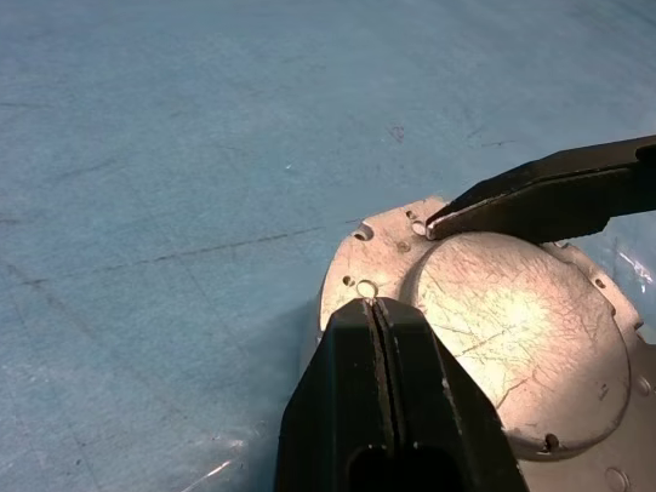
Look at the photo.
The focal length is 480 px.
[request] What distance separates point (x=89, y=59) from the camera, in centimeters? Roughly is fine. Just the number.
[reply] 21
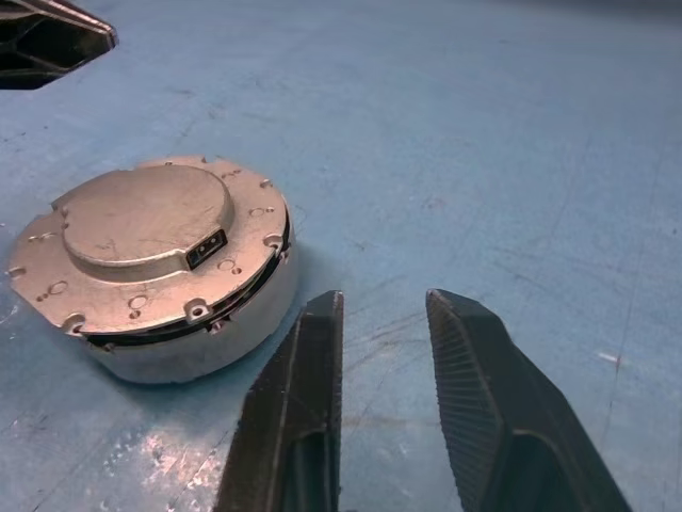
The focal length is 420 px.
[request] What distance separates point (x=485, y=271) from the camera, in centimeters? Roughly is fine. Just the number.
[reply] 19
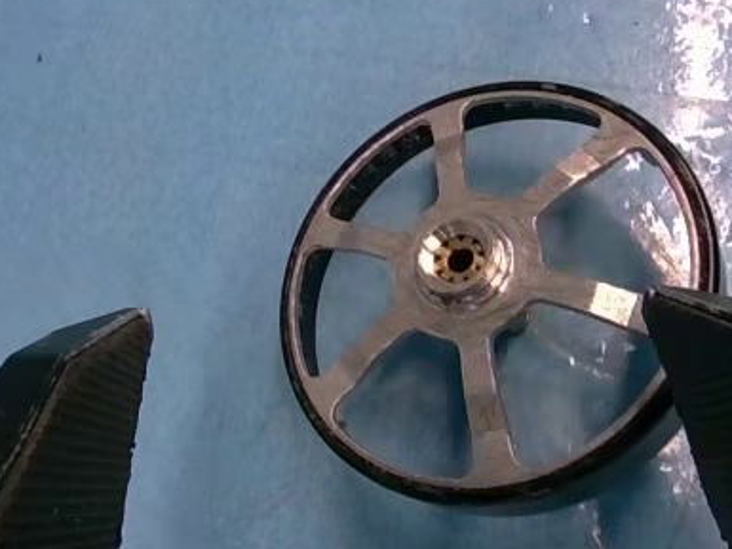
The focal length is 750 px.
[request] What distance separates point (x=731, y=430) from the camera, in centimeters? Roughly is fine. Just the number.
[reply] 9
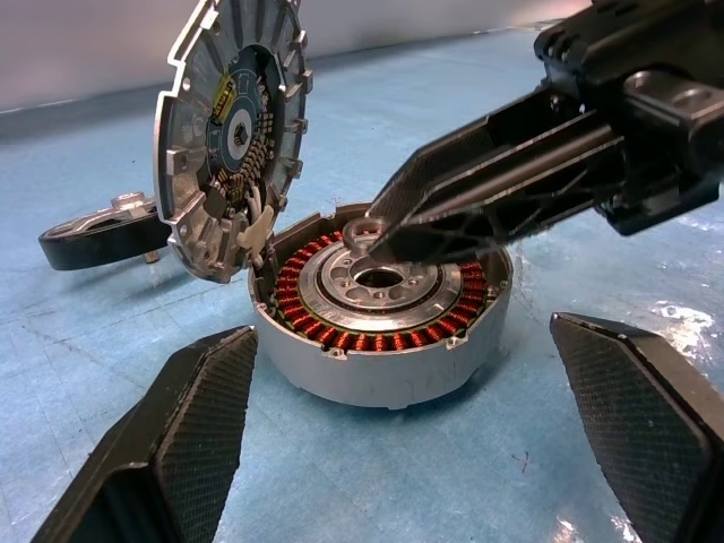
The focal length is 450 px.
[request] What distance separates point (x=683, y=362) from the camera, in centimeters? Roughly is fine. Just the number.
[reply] 7
